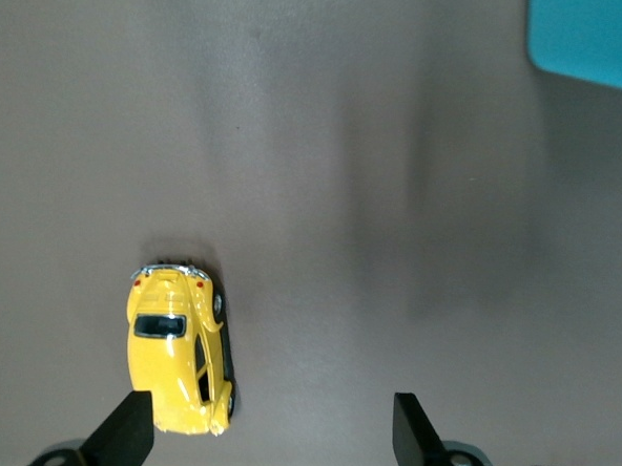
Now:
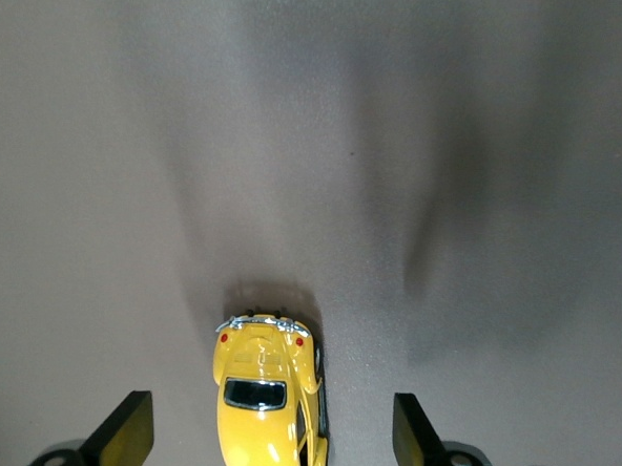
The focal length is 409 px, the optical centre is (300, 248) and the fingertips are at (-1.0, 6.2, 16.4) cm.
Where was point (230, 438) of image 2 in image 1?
[138, 363]
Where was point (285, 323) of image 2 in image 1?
[189, 270]
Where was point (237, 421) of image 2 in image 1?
[144, 348]
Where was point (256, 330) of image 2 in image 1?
[164, 275]
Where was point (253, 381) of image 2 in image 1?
[159, 315]
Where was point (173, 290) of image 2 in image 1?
[95, 244]
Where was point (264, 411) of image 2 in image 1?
[166, 339]
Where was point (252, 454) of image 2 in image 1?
[156, 377]
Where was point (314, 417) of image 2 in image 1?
[215, 355]
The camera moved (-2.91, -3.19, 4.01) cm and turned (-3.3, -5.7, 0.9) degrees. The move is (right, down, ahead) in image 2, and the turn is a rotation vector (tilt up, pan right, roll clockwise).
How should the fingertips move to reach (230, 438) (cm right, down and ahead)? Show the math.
Same point in image 1: (138, 363)
Lens distortion: small
With the camera's turn undone = (138, 363) rotated by (3.3, 5.7, -0.9) degrees = (187, 337)
Disparity in y = 337 − 438 = -101 px
Pixels from centre = 337 − 248 = 89 px
Depth = (focal length × move down − pixels from centre × move ahead) ÷ disparity = (409 × (-3.19) − 89 × 4.01) ÷ (-101) = (-1304.71 − 356.89) ÷ (-101) = -1661.6 ÷ (-101) = 16.5 cm
Right of the camera = (x − centre x) × depth ÷ focal length = (230 − 300) × 16.5 ÷ 409 = -2.8 cm
Down from the camera = (y − centre y) × depth ÷ focal length = (438 − 248) × 16.5 ÷ 409 = 7.7 cm
Offset = (right, down, depth) − fingertips = (-2.8, 7.7, 16.5) − (-1.0, 6.2, 16.4) = (-1.8, 1.5, 0.1) cm
Between the fingers? maybe
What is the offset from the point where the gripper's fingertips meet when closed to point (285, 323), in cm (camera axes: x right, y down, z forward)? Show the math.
Same point in image 1: (189, 270)
Lens distortion: small
With the camera's turn undone = (189, 270) rotated by (3.3, 5.7, -0.9) degrees = (232, 248)
Disparity in y = 248 − 323 = -75 px
Pixels from centre = 248 − 248 = 0 px
Depth = (focal length × move down − pixels from centre × move ahead) ÷ disparity = (409 × (-3.19) − 0 × 4.01) ÷ (-75) = (-1304.71 − 0) ÷ (-75) = -1304.71 ÷ (-75) = 17.4 cm
Right of the camera = (x − centre x) × depth ÷ focal length = (285 − 300) × 17.4 ÷ 409 = -0.6 cm
Down from the camera = (y − centre y) × depth ÷ focal length = (323 − 248) × 17.4 ÷ 409 = 3.2 cm
Offset = (right, down, depth) − fingertips = (-0.6, 3.2, 17.4) − (-1.0, 6.2, 16.4) = (0.4, -3.0, 1.0) cm
Between the fingers? no
